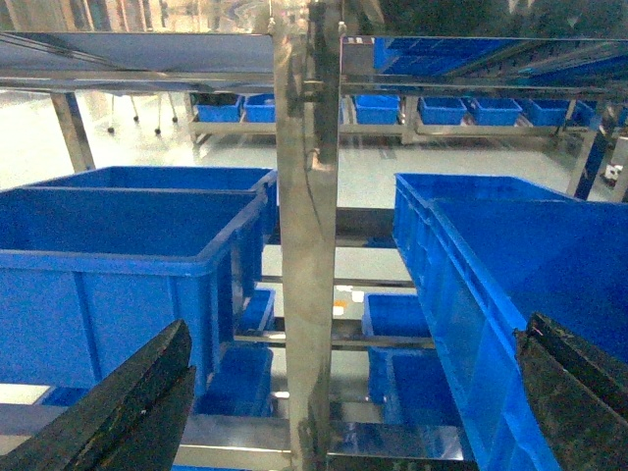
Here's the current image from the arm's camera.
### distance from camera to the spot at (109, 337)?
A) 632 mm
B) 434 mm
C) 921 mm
B

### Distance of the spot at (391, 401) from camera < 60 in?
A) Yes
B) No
A

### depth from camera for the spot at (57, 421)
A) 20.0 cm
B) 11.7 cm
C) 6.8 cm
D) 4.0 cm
C

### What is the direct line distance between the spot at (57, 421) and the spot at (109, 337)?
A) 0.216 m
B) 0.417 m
B

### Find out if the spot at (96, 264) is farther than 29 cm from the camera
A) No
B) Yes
B

